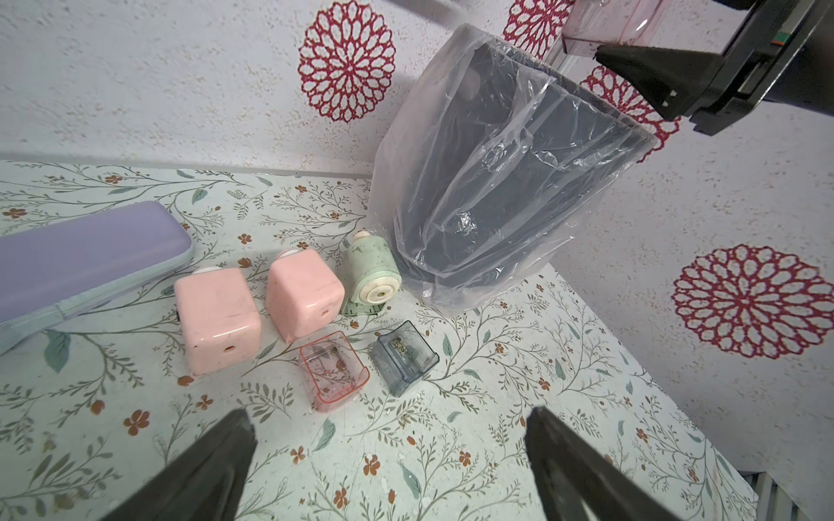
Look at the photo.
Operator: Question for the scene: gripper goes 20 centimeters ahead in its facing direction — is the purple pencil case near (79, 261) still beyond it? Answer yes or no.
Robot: No.
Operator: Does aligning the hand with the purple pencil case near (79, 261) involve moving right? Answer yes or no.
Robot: No.
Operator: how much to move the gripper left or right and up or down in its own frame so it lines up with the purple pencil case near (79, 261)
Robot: 27.0 centimeters left, 2.7 centimeters down.
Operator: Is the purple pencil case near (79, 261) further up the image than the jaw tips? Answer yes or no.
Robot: Yes.
